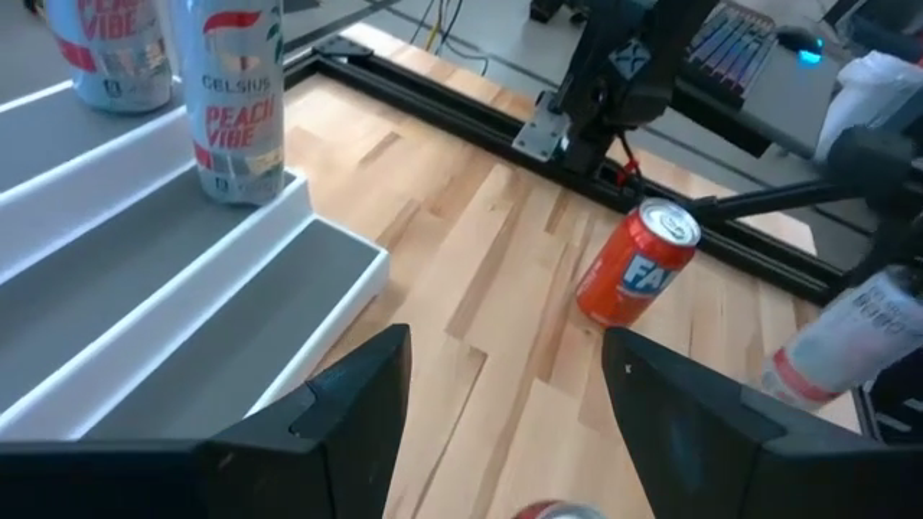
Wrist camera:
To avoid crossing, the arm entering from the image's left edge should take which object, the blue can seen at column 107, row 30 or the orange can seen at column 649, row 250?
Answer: the blue can
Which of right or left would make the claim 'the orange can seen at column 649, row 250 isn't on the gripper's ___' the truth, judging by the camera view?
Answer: left
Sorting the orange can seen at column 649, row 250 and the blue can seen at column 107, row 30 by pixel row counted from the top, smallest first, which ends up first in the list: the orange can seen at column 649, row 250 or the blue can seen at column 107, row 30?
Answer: the blue can
